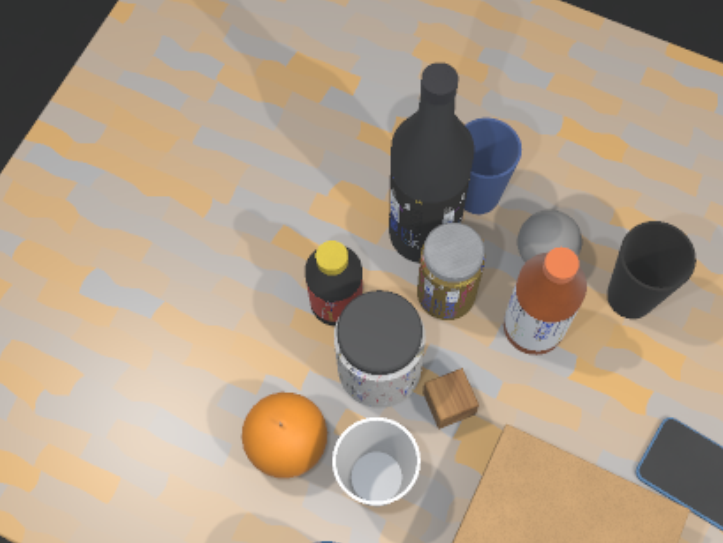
What is the distance between the camera and the bottle at 428,165?
[A] 52 centimetres
[B] 89 centimetres
[B]
Tell me how far into the scene the jar at 379,349 sits, measured from the camera.
[A] 57 centimetres
[B] 91 centimetres
[B]
What depth does the camera see the cup at 375,460 at?
[A] 65 centimetres
[B] 100 centimetres
[B]
depth of the point at 218,446
[A] 617 centimetres
[B] 101 centimetres
[C] 337 centimetres
[D] 185 centimetres
[B]
For this image, is the point at 518,322 less than 64 centimetres away from the camera?
[A] Yes
[B] No
[B]
150 centimetres — is the point at 628,253 closer than that to the camera?
[A] Yes
[B] No
[A]
